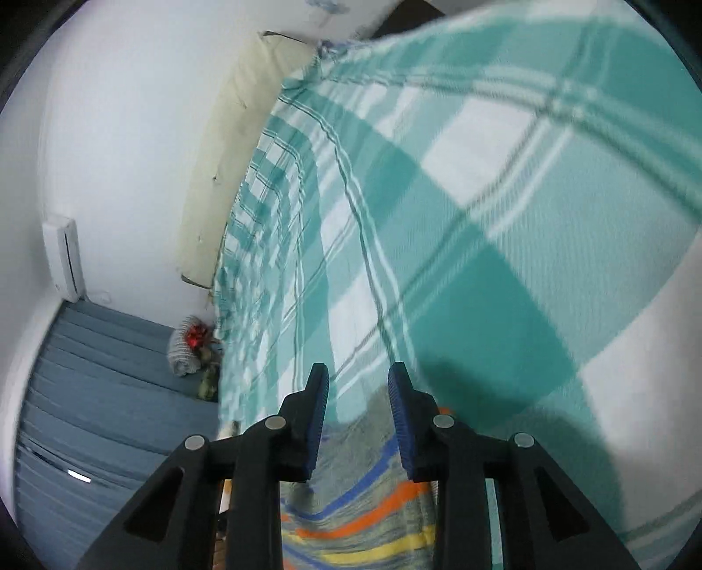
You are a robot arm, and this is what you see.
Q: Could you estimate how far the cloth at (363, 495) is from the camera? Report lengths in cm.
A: 14.5
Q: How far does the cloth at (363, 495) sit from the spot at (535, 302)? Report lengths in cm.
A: 15.6
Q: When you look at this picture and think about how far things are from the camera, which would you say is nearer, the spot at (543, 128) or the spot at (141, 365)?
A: spot at (543, 128)
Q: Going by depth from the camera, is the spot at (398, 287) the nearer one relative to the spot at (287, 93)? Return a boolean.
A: True
